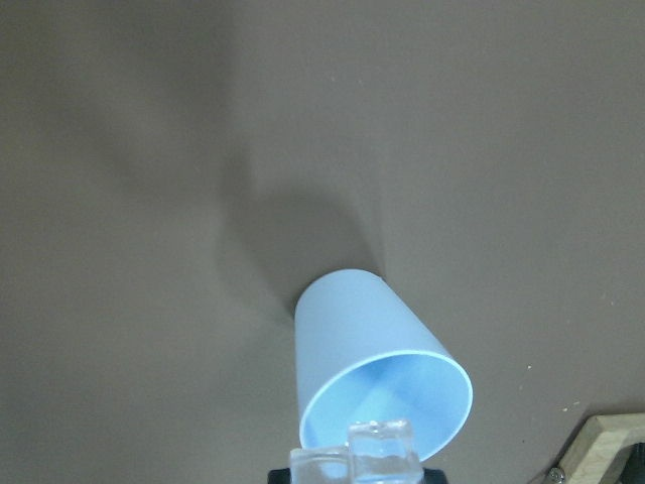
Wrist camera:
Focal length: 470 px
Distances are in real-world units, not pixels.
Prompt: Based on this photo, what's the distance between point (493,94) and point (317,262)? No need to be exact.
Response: About 12cm

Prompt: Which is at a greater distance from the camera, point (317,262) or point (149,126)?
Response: Point (317,262)

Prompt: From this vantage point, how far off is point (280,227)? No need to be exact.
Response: About 24cm

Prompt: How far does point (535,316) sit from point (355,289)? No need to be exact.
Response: About 15cm

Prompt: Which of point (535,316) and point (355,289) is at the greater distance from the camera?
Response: Point (535,316)

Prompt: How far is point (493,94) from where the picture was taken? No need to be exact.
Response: About 23cm

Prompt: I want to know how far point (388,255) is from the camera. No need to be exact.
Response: About 26cm

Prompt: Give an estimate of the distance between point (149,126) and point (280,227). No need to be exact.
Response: About 8cm

